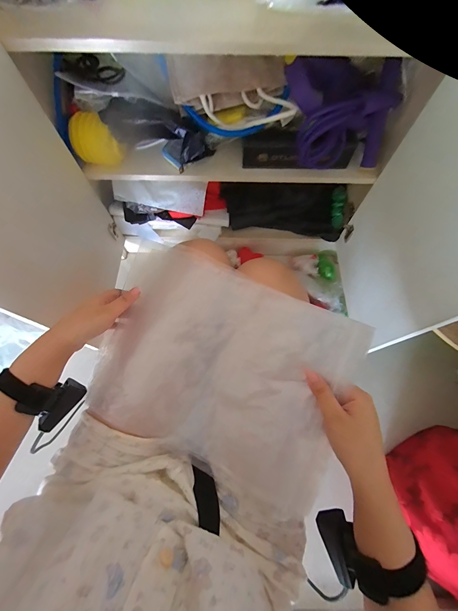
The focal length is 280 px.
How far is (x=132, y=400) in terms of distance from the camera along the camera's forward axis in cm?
38.4

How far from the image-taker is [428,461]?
0.646 meters

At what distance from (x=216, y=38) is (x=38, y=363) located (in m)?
0.547

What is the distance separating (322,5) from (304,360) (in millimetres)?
499

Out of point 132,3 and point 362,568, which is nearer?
point 362,568

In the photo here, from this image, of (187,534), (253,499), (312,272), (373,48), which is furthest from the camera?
(312,272)

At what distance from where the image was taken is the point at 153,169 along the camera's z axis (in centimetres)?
70.5

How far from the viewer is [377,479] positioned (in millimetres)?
271

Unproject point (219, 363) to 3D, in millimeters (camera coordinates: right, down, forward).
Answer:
(-13, 80, 388)

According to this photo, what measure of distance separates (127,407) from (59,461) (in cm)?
13.3

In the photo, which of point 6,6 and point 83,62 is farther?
point 83,62

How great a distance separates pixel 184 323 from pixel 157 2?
52.0 cm

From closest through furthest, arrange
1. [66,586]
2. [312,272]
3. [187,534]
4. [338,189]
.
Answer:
1. [66,586]
2. [187,534]
3. [338,189]
4. [312,272]

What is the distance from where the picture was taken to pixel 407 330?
21.84 inches

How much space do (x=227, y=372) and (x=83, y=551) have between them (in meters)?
0.223

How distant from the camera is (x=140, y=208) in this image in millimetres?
781

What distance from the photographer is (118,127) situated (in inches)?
22.59

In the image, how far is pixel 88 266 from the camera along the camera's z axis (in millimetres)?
772

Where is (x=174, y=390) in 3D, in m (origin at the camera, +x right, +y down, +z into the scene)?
(-0.075, 0.117, 0.387)

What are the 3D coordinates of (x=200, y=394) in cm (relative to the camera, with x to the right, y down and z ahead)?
(-4.0, 12.1, 38.4)

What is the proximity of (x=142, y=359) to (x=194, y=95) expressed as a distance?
49.5cm

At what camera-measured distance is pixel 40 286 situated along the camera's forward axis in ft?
2.398
